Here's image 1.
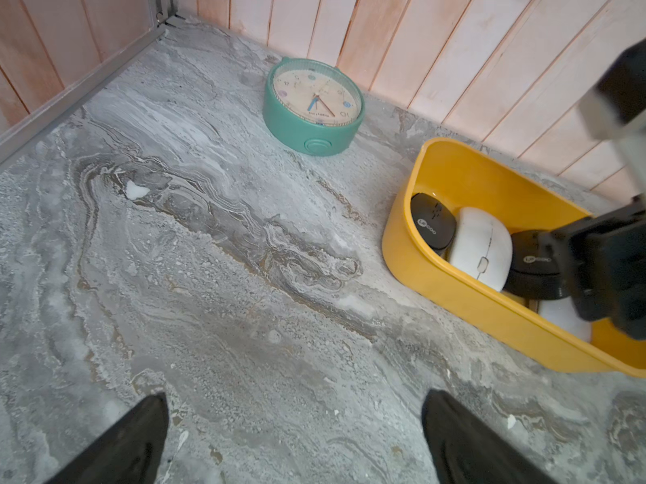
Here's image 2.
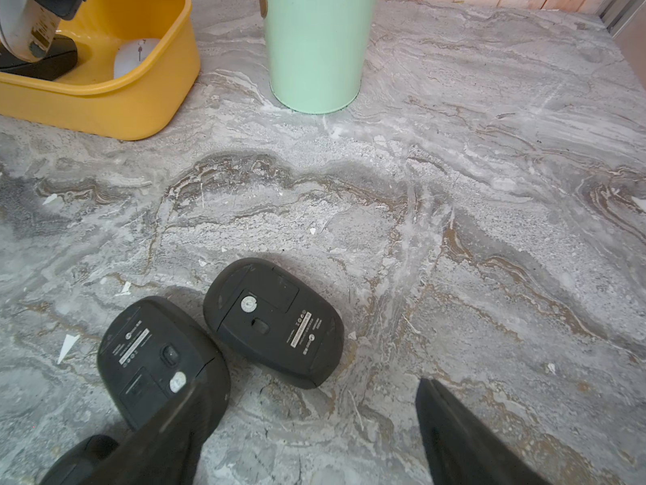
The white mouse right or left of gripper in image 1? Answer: Right
